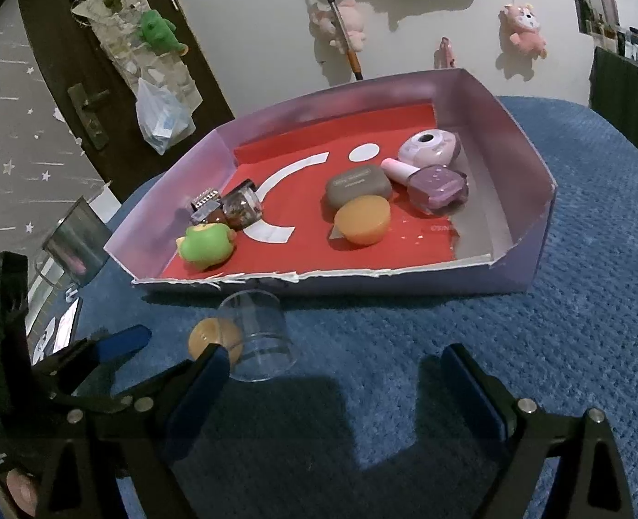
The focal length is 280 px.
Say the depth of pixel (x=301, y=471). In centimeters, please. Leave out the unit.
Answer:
10.4
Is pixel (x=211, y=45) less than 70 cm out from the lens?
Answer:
No
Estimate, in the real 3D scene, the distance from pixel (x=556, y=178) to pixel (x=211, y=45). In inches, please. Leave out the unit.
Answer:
58.0
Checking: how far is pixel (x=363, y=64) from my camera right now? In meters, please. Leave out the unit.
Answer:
0.992
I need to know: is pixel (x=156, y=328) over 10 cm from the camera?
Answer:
Yes
